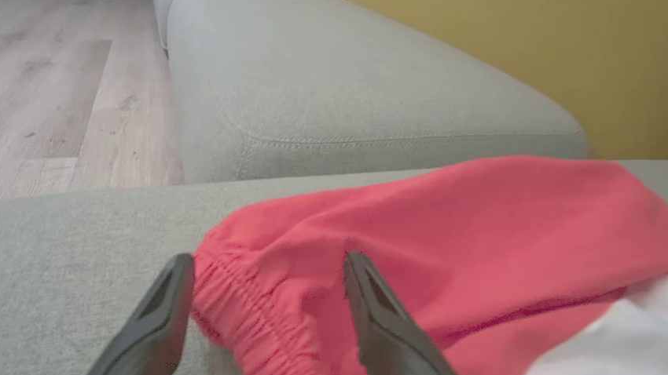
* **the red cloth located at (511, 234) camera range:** 7.4 inches.
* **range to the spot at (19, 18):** 78.7 inches.
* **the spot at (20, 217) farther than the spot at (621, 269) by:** 1.8 inches.
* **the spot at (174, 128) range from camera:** 44.8 inches.
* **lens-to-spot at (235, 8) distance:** 34.7 inches.
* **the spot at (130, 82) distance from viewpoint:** 54.8 inches.
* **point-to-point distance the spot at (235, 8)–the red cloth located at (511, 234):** 34.1 inches.
